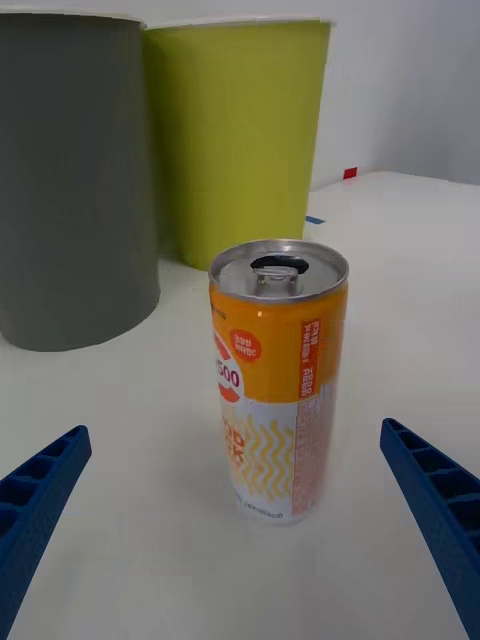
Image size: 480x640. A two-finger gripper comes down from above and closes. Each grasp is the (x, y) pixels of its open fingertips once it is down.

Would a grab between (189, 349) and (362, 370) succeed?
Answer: Yes

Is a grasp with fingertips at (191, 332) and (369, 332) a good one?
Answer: Yes

